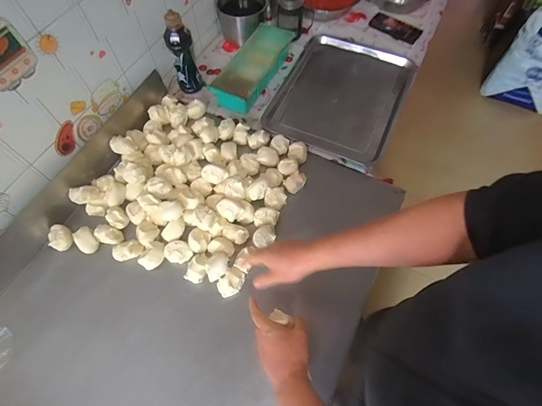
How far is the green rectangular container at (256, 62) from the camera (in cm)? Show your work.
Opposite edges: (285, 29), (221, 105)
True size ≈ 28.9 cm
Size in pixels = √((285 − 221)² + (105 − 29)²) = 99 px
Focal length ≈ 320 px
Depth = focal length × true size ÷ size in pixels = 320 × 28.9 ÷ 99 = 93.4 cm
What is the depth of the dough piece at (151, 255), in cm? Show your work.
Opposite edges: (163, 243), (144, 268)
True size ≈ 6.9 cm
Size in pixels = √((163 − 144)² + (268 − 243)²) = 31 px
Depth = focal length × true size ÷ size in pixels = 320 × 6.9 ÷ 31 = 71.2 cm
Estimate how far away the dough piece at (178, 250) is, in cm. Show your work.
Opposite edges: (163, 252), (193, 252)
True size ≈ 6.4 cm
Size in pixels = 193 − 163 = 30 px
Depth = focal length × true size ÷ size in pixels = 320 × 6.4 ÷ 30 = 68.3 cm
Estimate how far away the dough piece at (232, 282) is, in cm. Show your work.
Opposite edges: (243, 272), (222, 297)
True size ≈ 6.9 cm
Size in pixels = √((243 − 222)² + (297 − 272)²) = 33 px
Depth = focal length × true size ÷ size in pixels = 320 × 6.9 ÷ 33 = 66.9 cm
